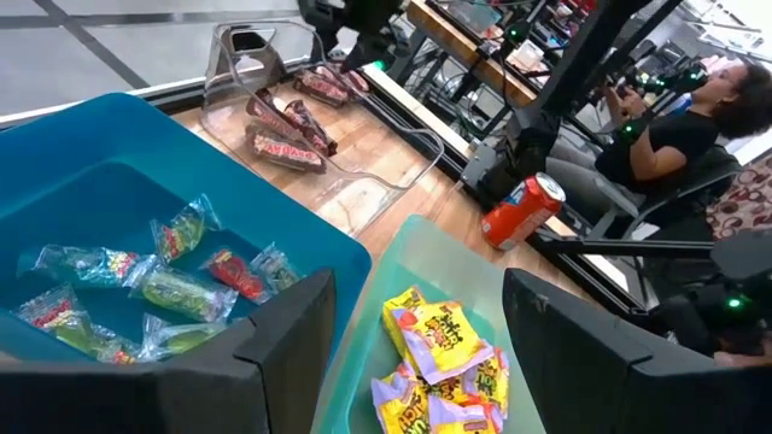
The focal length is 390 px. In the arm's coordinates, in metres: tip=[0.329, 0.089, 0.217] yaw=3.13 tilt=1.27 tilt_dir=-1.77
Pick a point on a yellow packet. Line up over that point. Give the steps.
Yellow packet: pixel (446, 347)
Going straight down, the gripper lands: below the image
Error right in the image ≈ 0.166 m
Error up in the image ≈ 0.137 m
Image right, in the arm's axes = (cos(yaw), sin(yaw)) = (cos(3.13), sin(3.13)) = (-1.000, 0.012)
Image up, in the arm's axes = (-sin(yaw), cos(yaw)) = (-0.012, -1.000)
Move = error right × image right + error up × image up = 0.166 × (-1.000, 0.012) + 0.137 × (-0.012, -1.000) = (-0.168, -0.135) m
Goal = tip + move = (0.329, 0.089) + (-0.168, -0.135) = (0.161, -0.046) m
Length of the move = √((-0.168)² + (-0.135)²) = 0.216 m
Lined up before the move (within 0.02 m)? 0.216 ≥ 0.02, so no
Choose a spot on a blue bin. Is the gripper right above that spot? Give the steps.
Blue bin: pixel (105, 166)
Going straight down, the gripper lands: below the image
Error right in the image ≈ -0.173 m
Error up in the image ≈ 0.215 m
Image right, in the arm's axes = (cos(yaw), sin(yaw)) = (cos(3.13), sin(3.13)) = (-1.000, 0.012)
Image up, in the arm's axes = (-sin(yaw), cos(yaw)) = (-0.012, -1.000)
Move = error right × image right + error up × image up = -0.173 × (-1.000, 0.012) + 0.215 × (-0.012, -1.000) = (0.170, -0.217) m
Goal = tip + move = (0.329, 0.089) + (0.170, -0.217) = (0.499, -0.128) m
Length of the move = √(0.170² + (-0.217)²) = 0.276 m
Lined up (within 0.02 m)? 0.276 ≥ 0.02, so no
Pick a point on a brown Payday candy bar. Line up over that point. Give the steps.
Brown Payday candy bar: pixel (296, 112)
Going straight down, the gripper lands: below the image
Error right in the image ≈ -0.046 m
Error up in the image ≈ 0.398 m
Image right, in the arm's axes = (cos(yaw), sin(yaw)) = (cos(3.13), sin(3.13)) = (-1.000, 0.012)
Image up, in the arm's axes = (-sin(yaw), cos(yaw)) = (-0.012, -1.000)
Move = error right × image right + error up × image up = -0.046 × (-1.000, 0.012) + 0.398 × (-0.012, -1.000) = (0.041, -0.399) m
Goal = tip + move = (0.329, 0.089) + (0.041, -0.399) = (0.370, -0.310) m
Length of the move = √(0.041² + (-0.399)²) = 0.401 m
Lined up before the move (within 0.02 m)? 0.401 ≥ 0.02, so no
